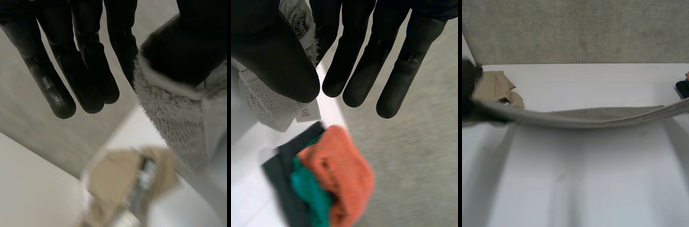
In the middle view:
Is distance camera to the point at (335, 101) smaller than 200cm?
yes

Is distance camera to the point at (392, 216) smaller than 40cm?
no

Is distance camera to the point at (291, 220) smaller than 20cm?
no

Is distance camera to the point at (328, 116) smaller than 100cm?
yes

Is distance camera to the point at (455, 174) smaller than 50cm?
no

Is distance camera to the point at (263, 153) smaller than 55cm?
yes

